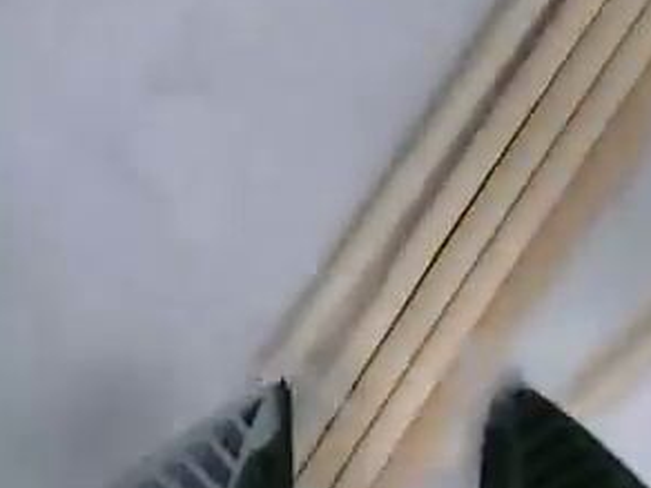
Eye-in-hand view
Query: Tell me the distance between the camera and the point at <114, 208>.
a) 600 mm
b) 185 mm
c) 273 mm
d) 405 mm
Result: b
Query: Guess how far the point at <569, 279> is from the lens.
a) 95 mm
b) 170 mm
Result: b
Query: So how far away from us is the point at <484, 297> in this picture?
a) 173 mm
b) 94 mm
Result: a
